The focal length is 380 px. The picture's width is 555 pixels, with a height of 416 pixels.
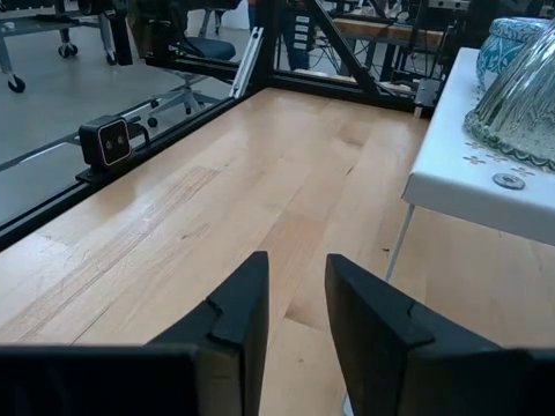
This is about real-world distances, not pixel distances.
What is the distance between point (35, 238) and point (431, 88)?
66.3 cm

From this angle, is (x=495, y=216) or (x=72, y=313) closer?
(x=495, y=216)

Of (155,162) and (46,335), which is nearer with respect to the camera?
(46,335)

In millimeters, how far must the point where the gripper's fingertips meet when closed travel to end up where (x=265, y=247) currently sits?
222

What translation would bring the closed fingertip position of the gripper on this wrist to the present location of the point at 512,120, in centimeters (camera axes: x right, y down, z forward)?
(8.5, -5.3, 4.0)

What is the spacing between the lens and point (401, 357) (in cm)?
6.1

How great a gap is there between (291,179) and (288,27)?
443mm

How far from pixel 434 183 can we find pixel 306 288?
0.181m

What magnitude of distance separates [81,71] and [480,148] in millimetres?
4123

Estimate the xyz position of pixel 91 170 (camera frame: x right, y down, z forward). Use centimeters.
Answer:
(-20.3, -4.1, 40.3)

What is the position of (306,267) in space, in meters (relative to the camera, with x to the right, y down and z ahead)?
(0.024, 0.049, 0.313)

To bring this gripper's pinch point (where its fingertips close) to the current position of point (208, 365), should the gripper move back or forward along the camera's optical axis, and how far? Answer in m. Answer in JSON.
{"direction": "back", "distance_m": 0.070}

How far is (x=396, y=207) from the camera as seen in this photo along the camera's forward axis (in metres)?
0.405

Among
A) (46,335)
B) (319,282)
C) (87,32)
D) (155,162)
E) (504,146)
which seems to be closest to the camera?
(504,146)

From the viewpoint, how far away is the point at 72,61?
376.5cm

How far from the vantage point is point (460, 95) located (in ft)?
0.729

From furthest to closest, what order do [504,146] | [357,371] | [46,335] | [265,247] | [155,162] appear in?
[155,162] → [265,247] → [46,335] → [504,146] → [357,371]

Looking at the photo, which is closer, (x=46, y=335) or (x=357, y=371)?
(x=357, y=371)

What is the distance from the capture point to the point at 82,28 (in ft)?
12.093

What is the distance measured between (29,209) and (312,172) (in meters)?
0.301

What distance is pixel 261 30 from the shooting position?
2.327 feet

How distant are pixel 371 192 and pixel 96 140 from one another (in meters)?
0.303

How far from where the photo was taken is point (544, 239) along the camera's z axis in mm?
122

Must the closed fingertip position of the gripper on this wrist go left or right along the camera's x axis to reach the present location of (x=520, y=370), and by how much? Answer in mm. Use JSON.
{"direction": "right", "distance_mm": 16}

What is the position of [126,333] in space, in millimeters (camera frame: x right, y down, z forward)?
(-99, 83, 243)

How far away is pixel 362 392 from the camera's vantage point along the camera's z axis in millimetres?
78

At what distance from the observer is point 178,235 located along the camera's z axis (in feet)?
1.098
